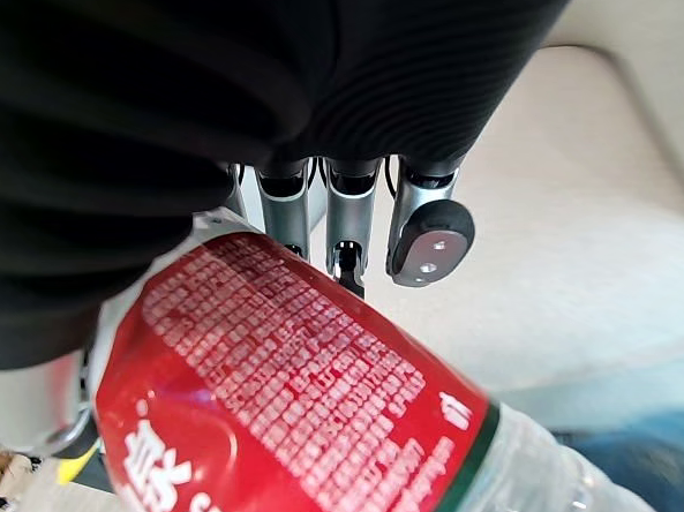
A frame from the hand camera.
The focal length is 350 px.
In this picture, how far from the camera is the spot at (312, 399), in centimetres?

6.5 cm

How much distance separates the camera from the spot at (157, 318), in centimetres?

7.2 cm

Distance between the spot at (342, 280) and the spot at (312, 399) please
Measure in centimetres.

7.4 cm

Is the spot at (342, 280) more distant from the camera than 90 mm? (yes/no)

yes

